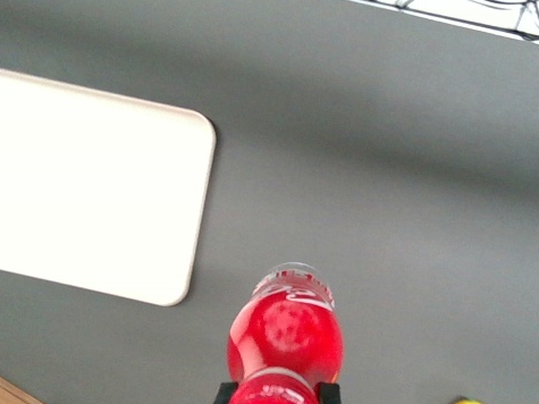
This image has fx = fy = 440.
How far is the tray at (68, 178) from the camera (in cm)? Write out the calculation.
Physical size ≈ 26.7 cm
Edge pixels: (40, 278), (82, 88)
Size in pixels = √((82 − 40)² + (278 − 88)²) = 195 px
Depth = focal length × physical size / size in pixels = 440 × 26.7 / 195 = 60.2 cm
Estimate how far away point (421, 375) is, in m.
0.615
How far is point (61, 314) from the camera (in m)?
0.615
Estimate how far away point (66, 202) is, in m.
0.593
